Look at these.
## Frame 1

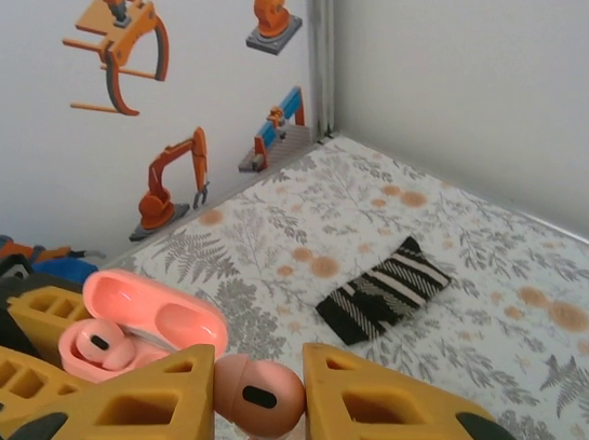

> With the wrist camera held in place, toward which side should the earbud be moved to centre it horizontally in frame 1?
right
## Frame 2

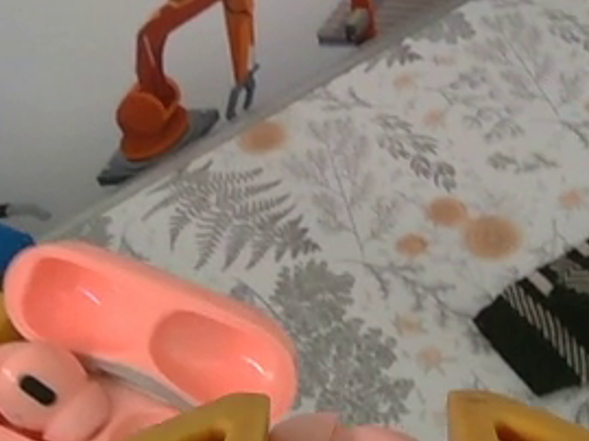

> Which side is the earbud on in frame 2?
left
